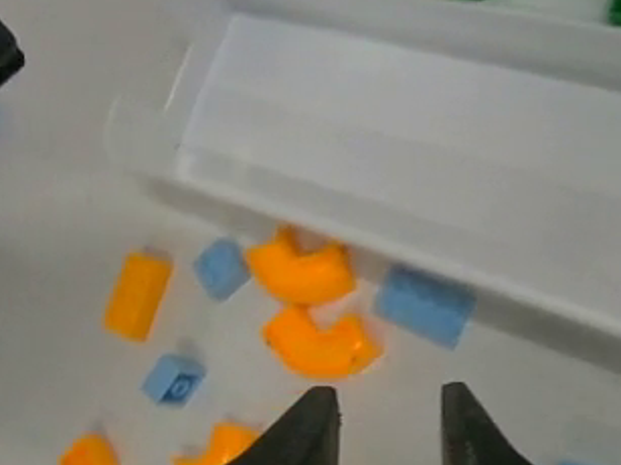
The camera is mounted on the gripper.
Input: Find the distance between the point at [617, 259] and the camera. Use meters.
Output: 0.228 meters.
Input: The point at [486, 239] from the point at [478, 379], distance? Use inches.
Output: 1.7 inches.
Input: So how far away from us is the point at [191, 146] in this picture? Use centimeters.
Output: 32.4 centimeters.
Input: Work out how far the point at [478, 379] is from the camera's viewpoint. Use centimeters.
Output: 24.4 centimeters.
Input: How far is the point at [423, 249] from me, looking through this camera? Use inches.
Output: 10.3 inches.
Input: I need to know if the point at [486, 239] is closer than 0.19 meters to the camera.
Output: No.
